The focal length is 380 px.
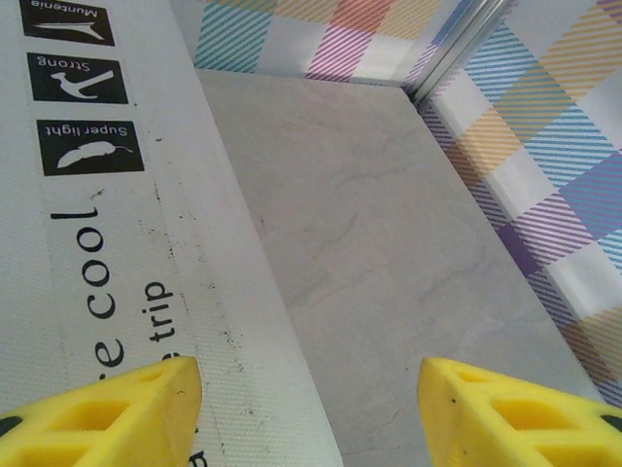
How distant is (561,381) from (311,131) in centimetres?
44.5

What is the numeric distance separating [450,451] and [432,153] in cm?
59.4

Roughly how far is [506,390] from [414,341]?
0.351m

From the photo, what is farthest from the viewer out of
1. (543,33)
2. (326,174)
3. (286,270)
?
(543,33)

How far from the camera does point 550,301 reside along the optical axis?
589 mm

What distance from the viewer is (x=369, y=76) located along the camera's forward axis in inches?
25.46

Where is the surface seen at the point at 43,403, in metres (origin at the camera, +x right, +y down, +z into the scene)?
(-0.047, 0.030, 0.068)

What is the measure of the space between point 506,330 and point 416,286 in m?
0.136

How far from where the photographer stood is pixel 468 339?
43.8 centimetres

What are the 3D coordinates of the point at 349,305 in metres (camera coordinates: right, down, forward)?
(0.045, 0.072, 0.394)

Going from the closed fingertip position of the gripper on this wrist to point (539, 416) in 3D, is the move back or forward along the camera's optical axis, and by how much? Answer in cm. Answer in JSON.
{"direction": "back", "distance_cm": 2.4}

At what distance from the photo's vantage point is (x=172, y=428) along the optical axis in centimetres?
7.6

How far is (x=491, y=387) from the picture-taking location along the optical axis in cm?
7.3

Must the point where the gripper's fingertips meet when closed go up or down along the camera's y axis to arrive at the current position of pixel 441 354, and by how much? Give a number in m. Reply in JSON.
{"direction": "down", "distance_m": 0.094}

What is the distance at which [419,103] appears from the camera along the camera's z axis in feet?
2.386

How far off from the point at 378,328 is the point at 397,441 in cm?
10.4

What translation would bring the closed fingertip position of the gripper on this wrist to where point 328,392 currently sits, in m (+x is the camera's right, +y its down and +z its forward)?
(0.019, 0.104, 0.244)

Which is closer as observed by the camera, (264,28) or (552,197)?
(264,28)

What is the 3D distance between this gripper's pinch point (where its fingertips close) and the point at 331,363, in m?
0.274

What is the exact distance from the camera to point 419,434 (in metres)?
0.351

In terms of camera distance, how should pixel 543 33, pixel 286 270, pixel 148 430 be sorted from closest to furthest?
pixel 148 430, pixel 286 270, pixel 543 33

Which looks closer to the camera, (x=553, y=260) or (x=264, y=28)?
(x=264, y=28)

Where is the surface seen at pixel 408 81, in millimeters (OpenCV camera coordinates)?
(191, -284, 702)

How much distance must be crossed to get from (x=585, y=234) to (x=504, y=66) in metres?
0.287

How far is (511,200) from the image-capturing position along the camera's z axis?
0.621m

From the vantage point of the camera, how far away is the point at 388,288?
0.427 metres

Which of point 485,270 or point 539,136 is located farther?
point 539,136
